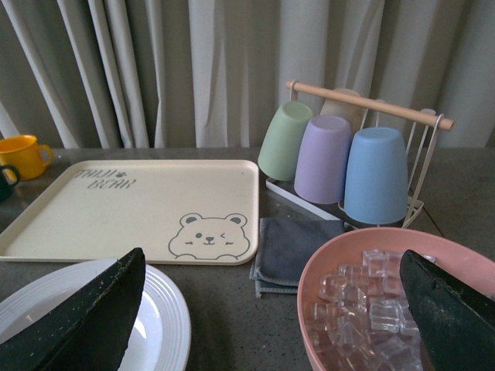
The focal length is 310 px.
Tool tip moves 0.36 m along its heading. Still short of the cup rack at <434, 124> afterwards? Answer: Nope
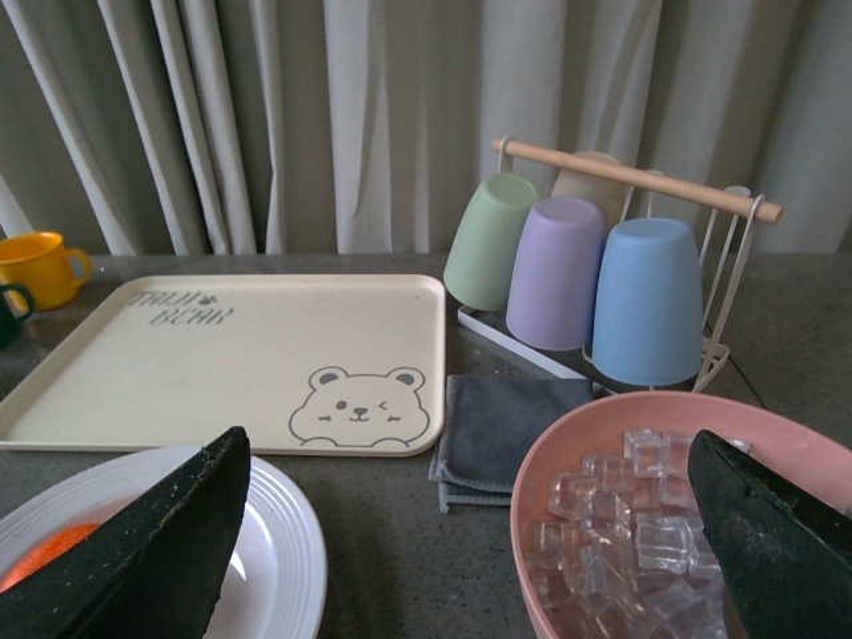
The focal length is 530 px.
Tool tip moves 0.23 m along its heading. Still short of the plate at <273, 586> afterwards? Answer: Nope
